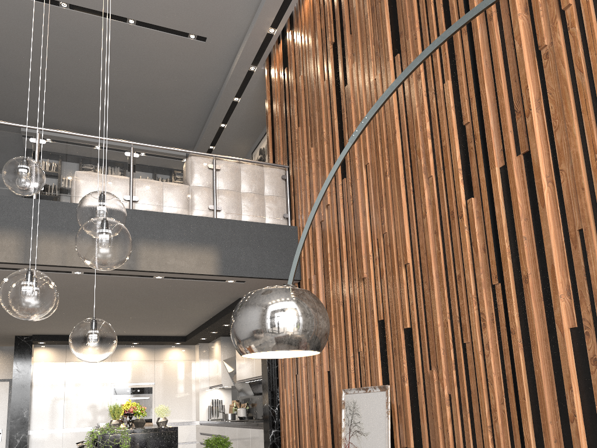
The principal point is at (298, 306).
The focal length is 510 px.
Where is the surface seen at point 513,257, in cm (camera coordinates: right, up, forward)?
(119, 27, 281)

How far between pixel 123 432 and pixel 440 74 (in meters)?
3.75

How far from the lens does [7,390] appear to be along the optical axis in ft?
30.1

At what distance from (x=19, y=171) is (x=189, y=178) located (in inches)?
126

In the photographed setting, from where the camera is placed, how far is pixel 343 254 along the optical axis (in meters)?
4.56

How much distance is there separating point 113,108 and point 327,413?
5.98m

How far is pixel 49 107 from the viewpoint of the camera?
7759 mm

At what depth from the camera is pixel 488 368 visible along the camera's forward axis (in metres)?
2.92

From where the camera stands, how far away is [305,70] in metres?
5.52

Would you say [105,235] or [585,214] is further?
[585,214]

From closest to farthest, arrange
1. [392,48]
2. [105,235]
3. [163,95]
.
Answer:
[105,235]
[392,48]
[163,95]

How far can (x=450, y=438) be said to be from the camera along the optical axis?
3.20m

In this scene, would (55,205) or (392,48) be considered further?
(55,205)

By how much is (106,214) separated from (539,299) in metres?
2.22

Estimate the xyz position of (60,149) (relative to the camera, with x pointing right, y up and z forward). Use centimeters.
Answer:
(-223, 148, 479)

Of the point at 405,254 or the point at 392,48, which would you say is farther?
the point at 392,48

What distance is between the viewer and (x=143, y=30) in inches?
248

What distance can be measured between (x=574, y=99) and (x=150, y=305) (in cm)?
512

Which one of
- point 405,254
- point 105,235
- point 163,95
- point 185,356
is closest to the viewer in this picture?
point 105,235

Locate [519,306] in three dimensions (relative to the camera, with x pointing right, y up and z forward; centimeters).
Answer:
(120, 0, 277)

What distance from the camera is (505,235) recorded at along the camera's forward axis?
2846mm

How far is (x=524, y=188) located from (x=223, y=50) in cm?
529

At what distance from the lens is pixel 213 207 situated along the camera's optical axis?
5.28 m
